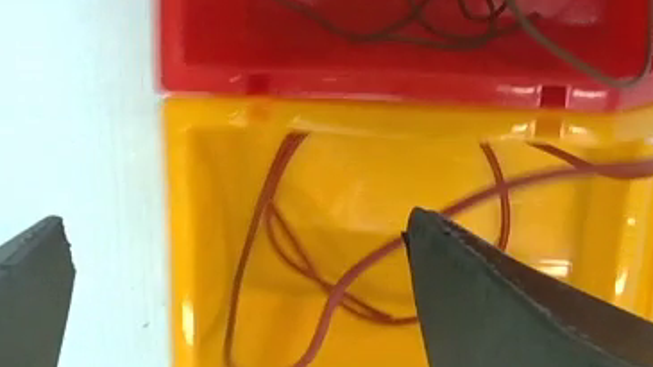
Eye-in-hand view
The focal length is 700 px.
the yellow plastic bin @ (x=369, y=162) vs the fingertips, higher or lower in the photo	Higher
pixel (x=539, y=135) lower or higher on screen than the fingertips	Higher
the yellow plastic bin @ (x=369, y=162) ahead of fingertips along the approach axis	4.2 inches
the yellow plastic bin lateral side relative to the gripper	Right
